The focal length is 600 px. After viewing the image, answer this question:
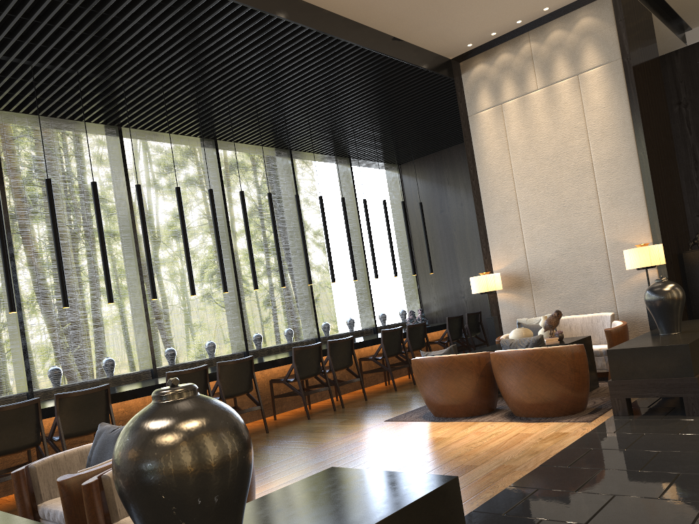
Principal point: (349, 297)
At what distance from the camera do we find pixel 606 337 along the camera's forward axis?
6.11 metres

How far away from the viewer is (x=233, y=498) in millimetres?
1311

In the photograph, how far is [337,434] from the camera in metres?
5.64

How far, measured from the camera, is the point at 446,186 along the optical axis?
38.0 ft

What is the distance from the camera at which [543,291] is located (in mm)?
7336

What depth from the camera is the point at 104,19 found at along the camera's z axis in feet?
17.2

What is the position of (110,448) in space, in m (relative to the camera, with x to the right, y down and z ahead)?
(-1.29, 0.82, 3.28)

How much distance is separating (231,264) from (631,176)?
539 centimetres

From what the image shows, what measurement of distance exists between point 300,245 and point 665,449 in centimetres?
714

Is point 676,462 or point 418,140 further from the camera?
point 418,140

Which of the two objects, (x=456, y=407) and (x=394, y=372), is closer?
(x=456, y=407)

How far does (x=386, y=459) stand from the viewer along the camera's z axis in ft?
14.6

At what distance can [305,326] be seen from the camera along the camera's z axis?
1009 centimetres

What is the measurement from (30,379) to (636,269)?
21.6 feet

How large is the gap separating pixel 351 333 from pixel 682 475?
25.2 ft

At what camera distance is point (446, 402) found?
18.1ft

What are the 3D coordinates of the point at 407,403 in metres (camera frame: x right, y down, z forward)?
(0.66, 1.19, 6.82)

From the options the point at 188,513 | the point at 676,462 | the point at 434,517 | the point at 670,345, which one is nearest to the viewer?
the point at 188,513

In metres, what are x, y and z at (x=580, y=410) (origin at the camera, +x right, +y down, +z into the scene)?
(1.90, 0.93, 4.97)

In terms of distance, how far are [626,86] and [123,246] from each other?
6.32m

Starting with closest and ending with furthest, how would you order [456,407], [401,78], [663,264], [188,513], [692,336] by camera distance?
[188,513], [692,336], [456,407], [663,264], [401,78]

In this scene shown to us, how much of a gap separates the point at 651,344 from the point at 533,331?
2.28 m

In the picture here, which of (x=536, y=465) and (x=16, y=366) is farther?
(x=16, y=366)
